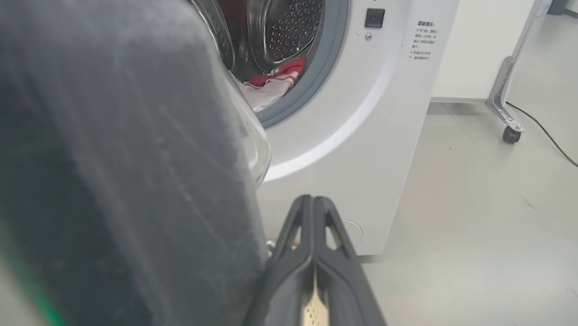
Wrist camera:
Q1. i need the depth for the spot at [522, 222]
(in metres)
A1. Approx. 0.740 metres

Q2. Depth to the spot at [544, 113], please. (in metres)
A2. Approx. 1.164 metres

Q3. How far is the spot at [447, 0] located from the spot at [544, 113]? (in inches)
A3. Approx. 44.2 inches

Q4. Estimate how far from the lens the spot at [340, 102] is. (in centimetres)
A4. Approx. 43.2 centimetres

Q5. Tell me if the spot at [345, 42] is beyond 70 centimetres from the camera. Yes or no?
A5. No

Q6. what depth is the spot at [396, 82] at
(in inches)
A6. Approx. 15.8 inches

